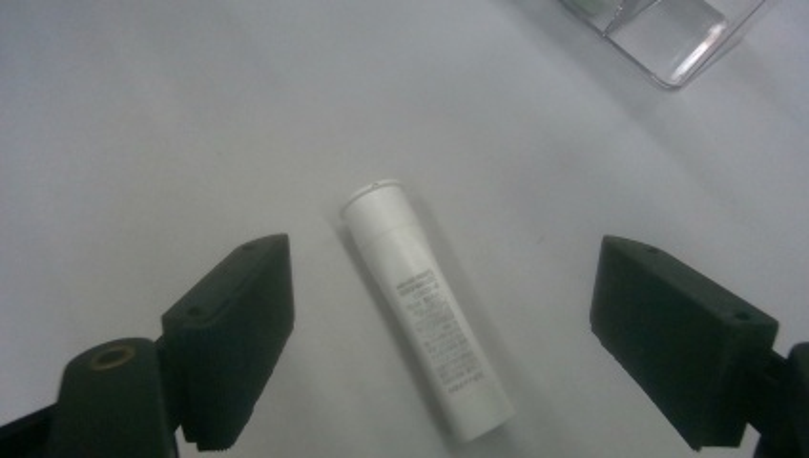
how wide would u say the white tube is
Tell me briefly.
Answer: 2 cm
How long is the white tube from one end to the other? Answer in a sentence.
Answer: I make the white tube about 9 cm.
